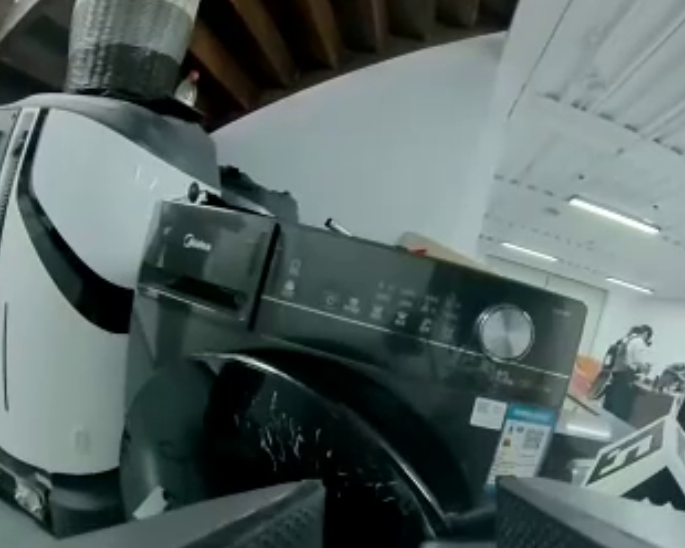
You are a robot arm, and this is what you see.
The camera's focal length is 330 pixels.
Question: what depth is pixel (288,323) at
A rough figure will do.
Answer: ~39 cm.

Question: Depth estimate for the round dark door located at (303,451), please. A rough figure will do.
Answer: ~26 cm.

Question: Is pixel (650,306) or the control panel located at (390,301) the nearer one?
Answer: The control panel located at (390,301).

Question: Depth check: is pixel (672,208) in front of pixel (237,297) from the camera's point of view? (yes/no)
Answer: No.

